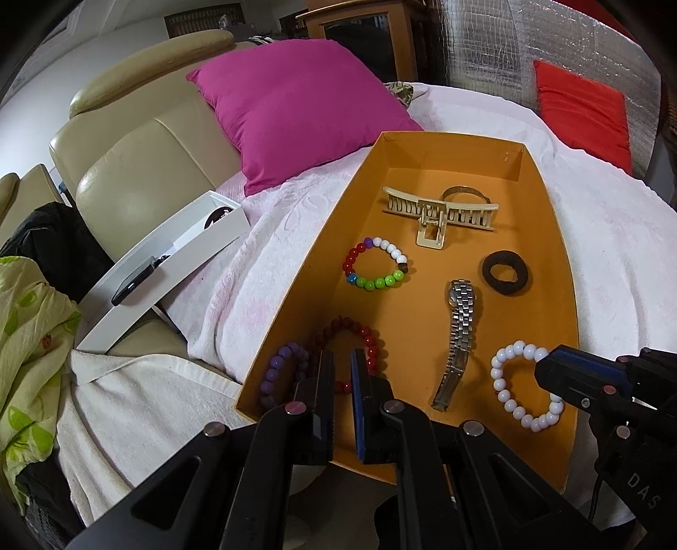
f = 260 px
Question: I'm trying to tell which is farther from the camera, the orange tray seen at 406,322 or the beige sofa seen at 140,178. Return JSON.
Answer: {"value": "beige sofa"}

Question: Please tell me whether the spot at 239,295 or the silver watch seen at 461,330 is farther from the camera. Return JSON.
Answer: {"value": "spot at 239,295"}

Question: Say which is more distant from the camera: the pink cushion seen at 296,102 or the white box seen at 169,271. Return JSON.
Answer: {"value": "pink cushion"}

